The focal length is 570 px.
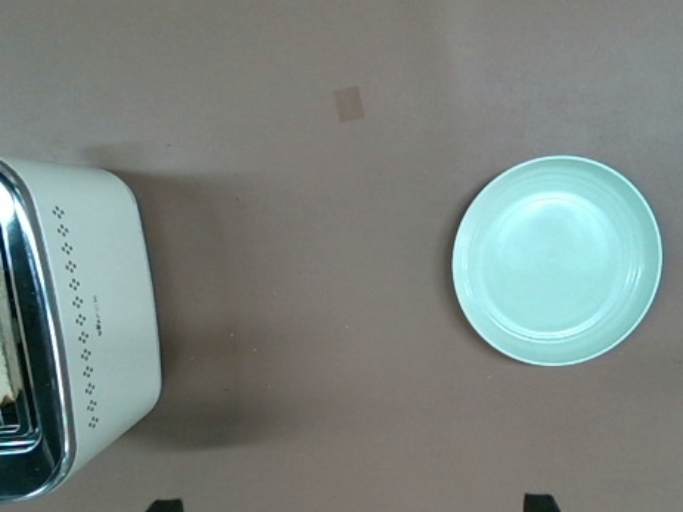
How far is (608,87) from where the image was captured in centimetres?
53.0

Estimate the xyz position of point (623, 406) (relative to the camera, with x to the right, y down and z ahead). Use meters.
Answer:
(0.287, 0.153, 0.550)

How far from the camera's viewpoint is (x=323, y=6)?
1.797 feet

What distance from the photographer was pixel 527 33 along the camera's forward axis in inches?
20.99

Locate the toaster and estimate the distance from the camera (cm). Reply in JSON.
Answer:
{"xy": [87, 317], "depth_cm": 44.8}

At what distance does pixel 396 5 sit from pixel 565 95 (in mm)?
180

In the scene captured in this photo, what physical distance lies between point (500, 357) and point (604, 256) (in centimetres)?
14.1

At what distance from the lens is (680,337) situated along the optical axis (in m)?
0.540

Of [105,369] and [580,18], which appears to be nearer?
[105,369]

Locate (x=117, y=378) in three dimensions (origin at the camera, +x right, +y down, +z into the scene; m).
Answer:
(-0.184, 0.102, 0.482)

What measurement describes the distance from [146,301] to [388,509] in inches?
12.66

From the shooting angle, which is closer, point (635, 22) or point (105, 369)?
point (105, 369)

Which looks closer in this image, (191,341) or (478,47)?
(478,47)

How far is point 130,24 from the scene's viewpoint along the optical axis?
56.5 cm

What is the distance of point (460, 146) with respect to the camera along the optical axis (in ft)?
1.791

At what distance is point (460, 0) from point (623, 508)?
0.534 m

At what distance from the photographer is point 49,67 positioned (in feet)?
1.886

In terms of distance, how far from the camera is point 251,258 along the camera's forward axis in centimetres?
57.2
